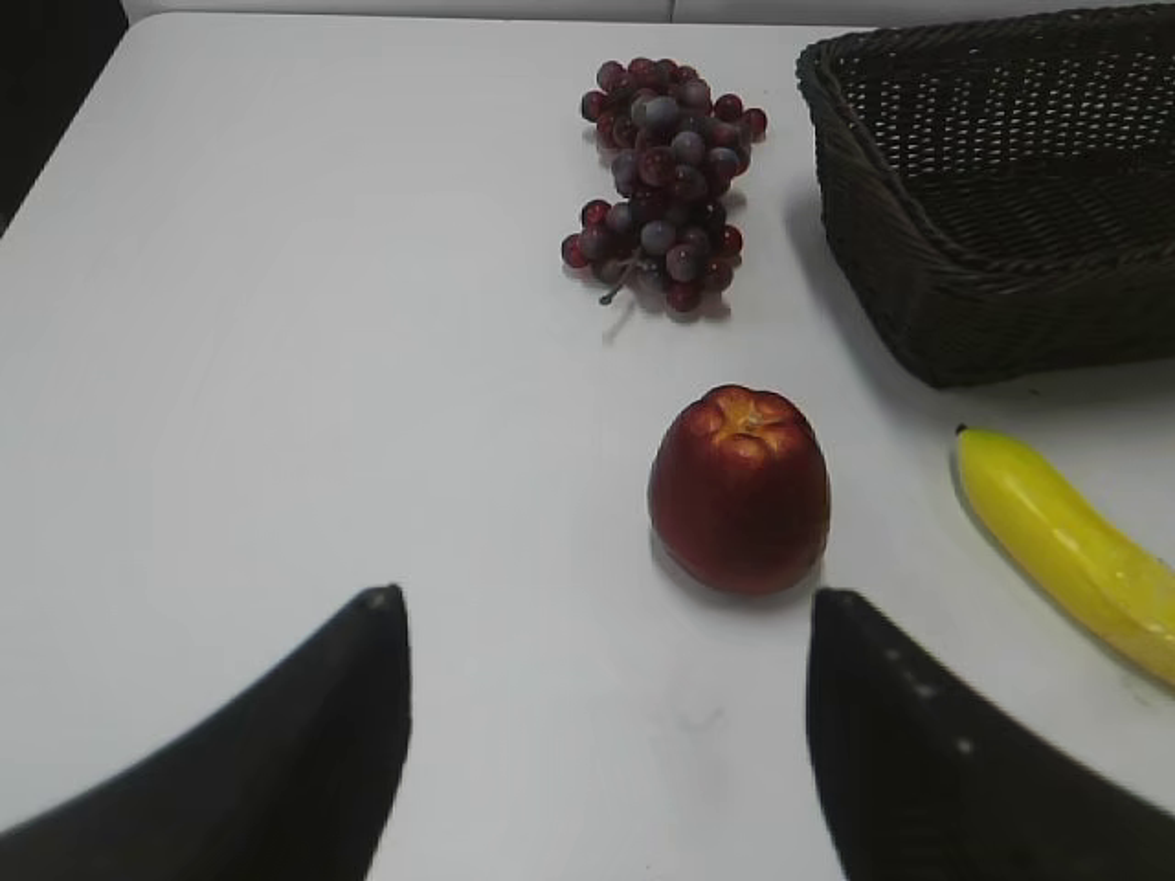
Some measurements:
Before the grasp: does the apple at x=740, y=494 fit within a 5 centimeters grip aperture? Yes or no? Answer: No.
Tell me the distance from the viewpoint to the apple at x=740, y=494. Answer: 323 millimeters.
